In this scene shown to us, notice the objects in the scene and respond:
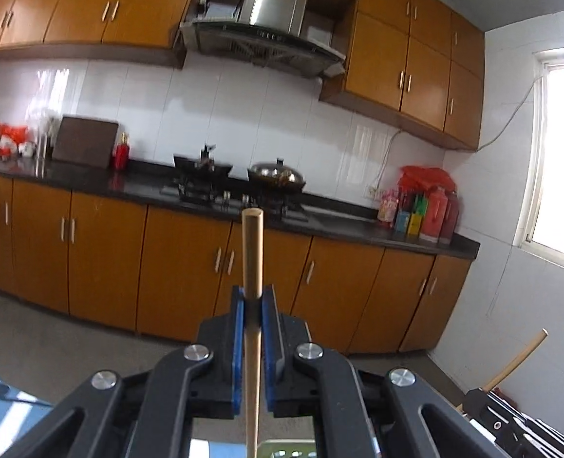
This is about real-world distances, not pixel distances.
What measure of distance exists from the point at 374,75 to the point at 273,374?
169.3 cm

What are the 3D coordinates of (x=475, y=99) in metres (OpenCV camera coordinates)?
(1.358, -0.865, 1.609)

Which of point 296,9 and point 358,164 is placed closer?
point 296,9

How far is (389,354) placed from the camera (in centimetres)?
175.2

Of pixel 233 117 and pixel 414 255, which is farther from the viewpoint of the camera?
pixel 233 117

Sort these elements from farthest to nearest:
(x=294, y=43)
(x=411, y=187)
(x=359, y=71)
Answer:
(x=411, y=187) > (x=359, y=71) > (x=294, y=43)

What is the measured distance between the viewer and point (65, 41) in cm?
102.8

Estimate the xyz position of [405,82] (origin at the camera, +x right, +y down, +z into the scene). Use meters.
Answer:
(0.732, -0.832, 1.475)

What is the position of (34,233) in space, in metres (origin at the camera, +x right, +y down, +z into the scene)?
(-1.164, 0.031, 1.063)

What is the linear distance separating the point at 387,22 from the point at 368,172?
3.279 feet

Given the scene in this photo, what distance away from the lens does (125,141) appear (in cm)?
151.5

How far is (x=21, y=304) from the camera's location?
3.726ft

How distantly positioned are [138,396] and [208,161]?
131.9 centimetres

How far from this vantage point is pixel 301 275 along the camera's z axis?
4.583 feet

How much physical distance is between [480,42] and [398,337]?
2.158 m

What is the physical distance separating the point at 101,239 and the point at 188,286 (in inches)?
17.91

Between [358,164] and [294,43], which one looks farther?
[358,164]

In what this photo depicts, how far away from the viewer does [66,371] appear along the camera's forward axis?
91.7 centimetres

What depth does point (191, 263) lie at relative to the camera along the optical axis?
4.177ft

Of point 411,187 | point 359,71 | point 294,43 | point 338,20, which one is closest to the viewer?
point 294,43

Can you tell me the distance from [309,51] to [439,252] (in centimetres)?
128.6

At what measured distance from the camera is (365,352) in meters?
1.626

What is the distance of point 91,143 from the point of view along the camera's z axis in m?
1.457
